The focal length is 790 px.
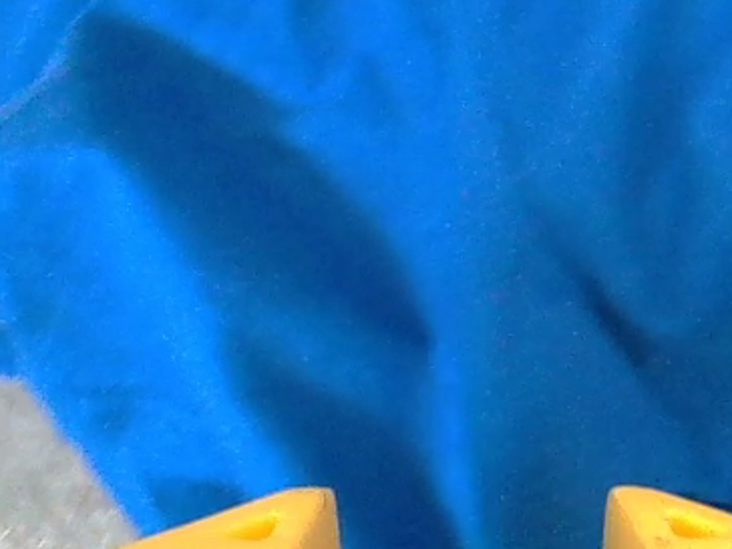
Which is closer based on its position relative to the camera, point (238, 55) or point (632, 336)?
point (632, 336)

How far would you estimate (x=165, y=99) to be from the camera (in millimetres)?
166

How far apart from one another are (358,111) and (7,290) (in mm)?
79

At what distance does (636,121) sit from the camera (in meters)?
0.126

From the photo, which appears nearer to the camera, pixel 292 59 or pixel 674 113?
pixel 674 113

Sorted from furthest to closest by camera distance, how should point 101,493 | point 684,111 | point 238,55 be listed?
point 101,493
point 238,55
point 684,111

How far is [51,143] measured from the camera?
15.4 cm

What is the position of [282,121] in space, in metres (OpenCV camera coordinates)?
(-0.017, -0.032, 0.165)

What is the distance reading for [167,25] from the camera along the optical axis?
6.87 inches

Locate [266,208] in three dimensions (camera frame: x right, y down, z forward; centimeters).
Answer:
(-1.9, -1.3, 15.6)

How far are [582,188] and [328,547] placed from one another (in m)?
0.073

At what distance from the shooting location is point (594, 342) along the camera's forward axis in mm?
134

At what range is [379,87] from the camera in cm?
15.7

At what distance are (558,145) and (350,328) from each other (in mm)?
51

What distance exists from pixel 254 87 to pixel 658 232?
8.9cm

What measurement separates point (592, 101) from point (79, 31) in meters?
0.114

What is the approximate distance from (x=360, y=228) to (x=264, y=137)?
2.9cm

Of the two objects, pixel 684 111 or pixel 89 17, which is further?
pixel 89 17

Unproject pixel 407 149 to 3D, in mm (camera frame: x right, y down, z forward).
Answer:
(8, -24, 153)

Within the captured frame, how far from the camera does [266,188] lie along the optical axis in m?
0.159

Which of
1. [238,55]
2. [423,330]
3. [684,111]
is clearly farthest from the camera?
[238,55]

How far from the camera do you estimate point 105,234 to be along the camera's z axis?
15.5cm

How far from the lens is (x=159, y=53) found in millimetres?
173
